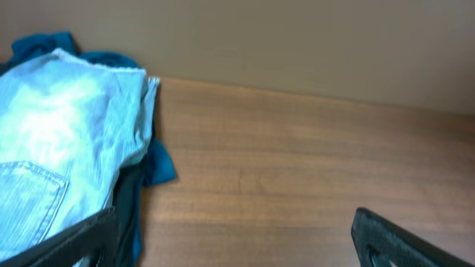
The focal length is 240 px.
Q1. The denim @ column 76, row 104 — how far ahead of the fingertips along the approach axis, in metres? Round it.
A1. 0.28m

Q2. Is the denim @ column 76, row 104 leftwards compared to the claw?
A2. Yes

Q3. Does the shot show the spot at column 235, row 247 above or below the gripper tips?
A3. Below

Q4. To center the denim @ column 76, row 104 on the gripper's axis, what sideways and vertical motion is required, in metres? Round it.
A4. 0.25m left; 0.05m down

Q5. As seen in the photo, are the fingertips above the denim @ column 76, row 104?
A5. No

